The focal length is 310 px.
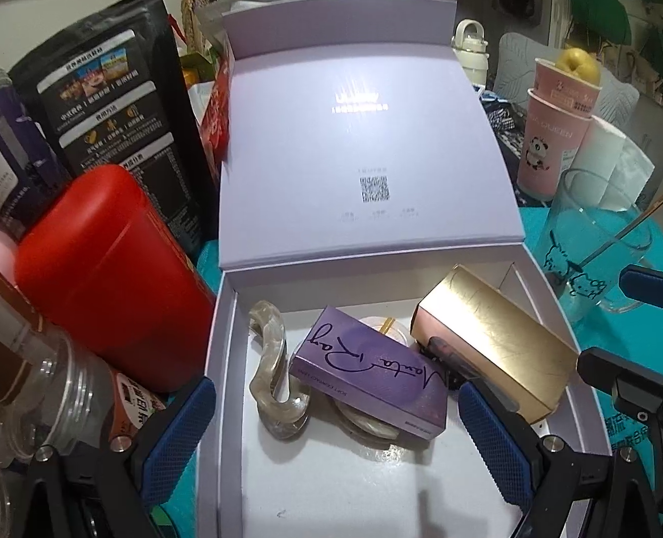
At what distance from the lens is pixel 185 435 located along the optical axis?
3.25 inches

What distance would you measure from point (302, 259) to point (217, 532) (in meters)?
0.175

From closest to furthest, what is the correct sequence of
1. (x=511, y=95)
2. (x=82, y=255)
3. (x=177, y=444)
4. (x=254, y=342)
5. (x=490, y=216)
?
(x=177, y=444)
(x=82, y=255)
(x=490, y=216)
(x=254, y=342)
(x=511, y=95)

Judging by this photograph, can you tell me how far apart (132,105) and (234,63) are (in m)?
0.120

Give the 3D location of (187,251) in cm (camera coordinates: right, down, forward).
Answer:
(-13.4, -1.8, 26.7)

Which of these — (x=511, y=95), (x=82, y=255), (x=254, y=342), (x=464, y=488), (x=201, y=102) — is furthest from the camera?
(x=511, y=95)

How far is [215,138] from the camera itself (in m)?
0.230

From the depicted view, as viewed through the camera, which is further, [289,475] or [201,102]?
[201,102]

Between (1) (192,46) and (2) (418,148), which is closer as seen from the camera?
(2) (418,148)

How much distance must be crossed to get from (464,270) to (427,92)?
16.2 centimetres

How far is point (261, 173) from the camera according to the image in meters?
0.216

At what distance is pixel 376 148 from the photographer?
0.216 metres

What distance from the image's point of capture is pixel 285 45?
0.808 feet

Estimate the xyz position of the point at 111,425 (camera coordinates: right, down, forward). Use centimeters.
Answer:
(-11.7, 8.0, 11.7)

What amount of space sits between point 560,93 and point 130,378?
1.500 ft

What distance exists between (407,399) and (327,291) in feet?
0.330

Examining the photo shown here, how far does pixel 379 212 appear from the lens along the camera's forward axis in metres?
0.205

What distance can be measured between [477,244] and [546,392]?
112 mm

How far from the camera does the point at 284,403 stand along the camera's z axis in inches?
6.18

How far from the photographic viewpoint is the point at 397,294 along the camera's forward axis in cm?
23.1

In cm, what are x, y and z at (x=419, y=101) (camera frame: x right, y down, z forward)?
(7.3, -14.3, 22.7)

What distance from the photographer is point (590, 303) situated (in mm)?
177

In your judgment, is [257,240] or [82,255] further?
[257,240]
